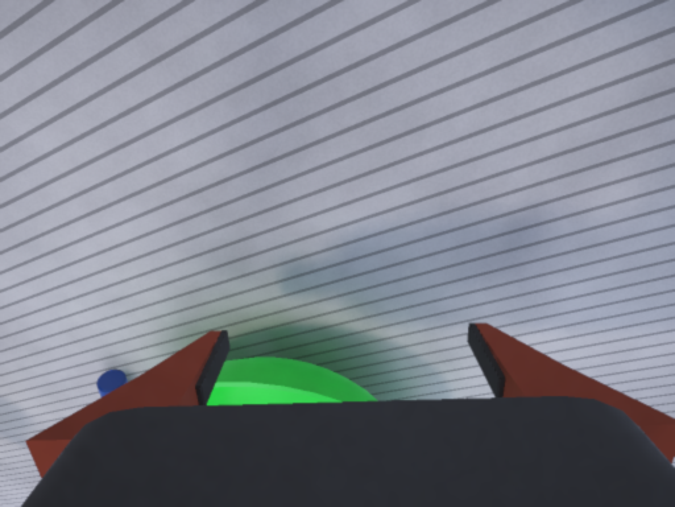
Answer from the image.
Looking at this photo, what's the depth of the spot at pixel [44, 56]? No need to be exact. Reply in plain English.
Somewhere near 123 mm.
What is the depth value of the spot at pixel [178, 251]? No need to be exact. Reply in plain English.
I'd say 169 mm.
how far is it the spot at pixel [539, 161] to the spot at pixel [146, 262]
No need to be exact. Reply in plain English.
156 mm
From the camera, how far is the spot at pixel [621, 366]? No need to be exact. Reply in plain English.
Close to 189 mm.
Given the spot at pixel [146, 262] and the spot at pixel [360, 205], return the one farther from the camera. Reply in plain English.
That's the spot at pixel [146, 262].
